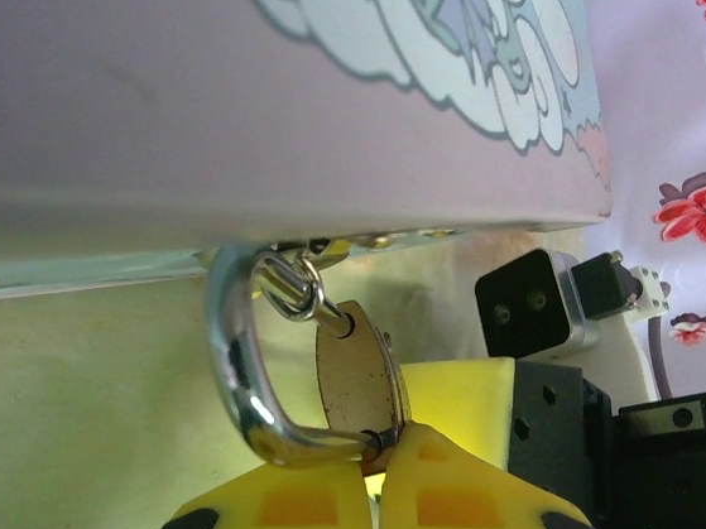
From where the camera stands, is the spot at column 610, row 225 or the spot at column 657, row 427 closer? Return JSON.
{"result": "spot at column 657, row 427"}
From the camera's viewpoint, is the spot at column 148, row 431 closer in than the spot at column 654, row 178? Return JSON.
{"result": true}
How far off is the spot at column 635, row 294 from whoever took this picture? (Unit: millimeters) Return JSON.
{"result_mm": 185}
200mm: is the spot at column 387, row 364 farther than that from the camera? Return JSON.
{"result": false}
